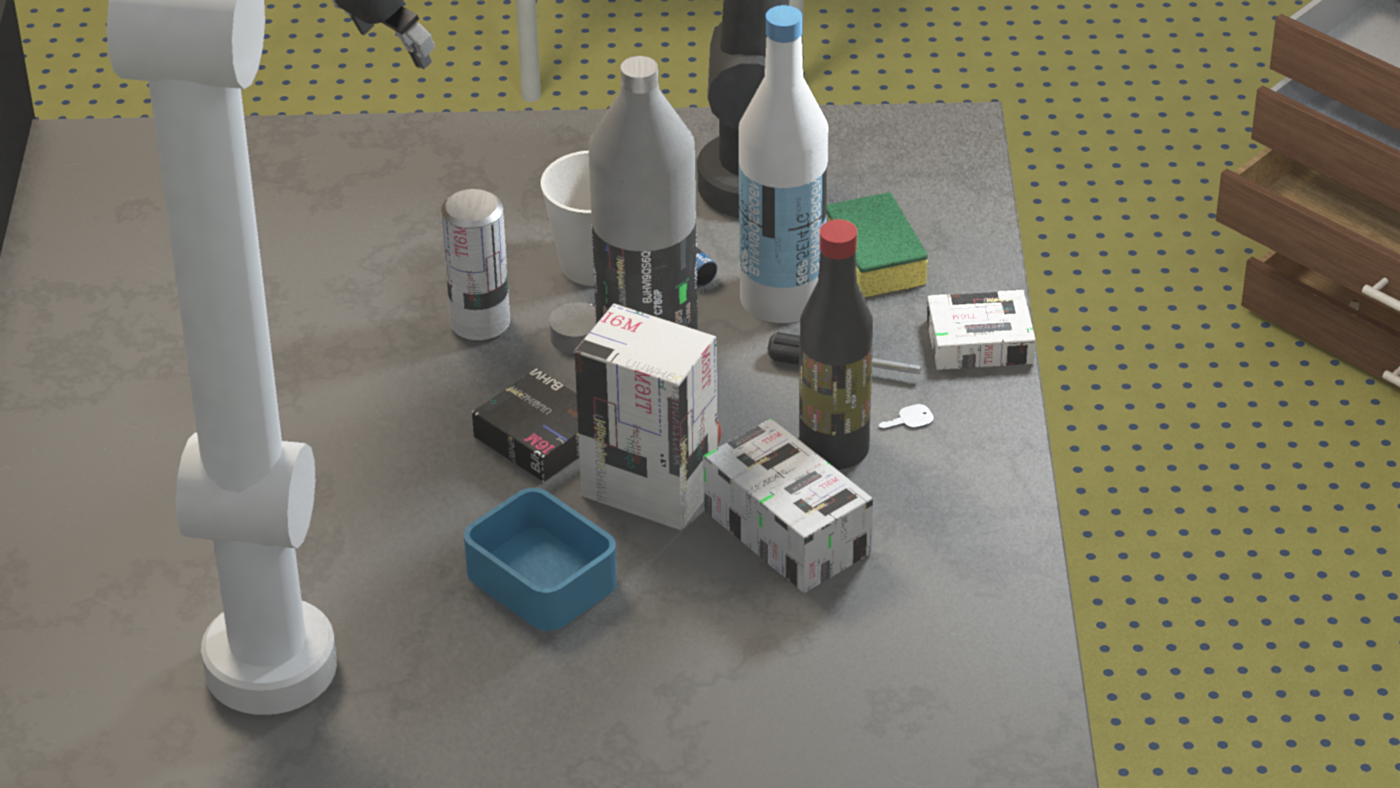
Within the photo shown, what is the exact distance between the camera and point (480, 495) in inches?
107.63

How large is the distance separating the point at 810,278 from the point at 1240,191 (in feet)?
4.52

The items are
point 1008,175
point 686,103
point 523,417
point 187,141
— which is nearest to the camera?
point 187,141

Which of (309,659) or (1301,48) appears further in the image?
(1301,48)

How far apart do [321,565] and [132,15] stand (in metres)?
0.65

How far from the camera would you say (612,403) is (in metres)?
2.64

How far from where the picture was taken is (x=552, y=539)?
2.69 m

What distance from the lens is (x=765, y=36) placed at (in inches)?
114.29

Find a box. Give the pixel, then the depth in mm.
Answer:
[531,425], 2755 mm

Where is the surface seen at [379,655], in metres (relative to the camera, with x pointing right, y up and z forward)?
(-0.254, -0.207, 2.594)

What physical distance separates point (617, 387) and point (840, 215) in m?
0.41

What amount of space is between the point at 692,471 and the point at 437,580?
0.23m

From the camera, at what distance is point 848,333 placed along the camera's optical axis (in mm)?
2660

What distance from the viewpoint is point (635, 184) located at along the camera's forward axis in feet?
8.81

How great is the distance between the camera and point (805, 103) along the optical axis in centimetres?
277.2

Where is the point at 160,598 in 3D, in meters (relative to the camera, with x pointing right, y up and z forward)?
(-0.435, -0.165, 2.646)

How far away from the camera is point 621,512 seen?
271.6cm

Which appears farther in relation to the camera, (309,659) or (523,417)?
(523,417)
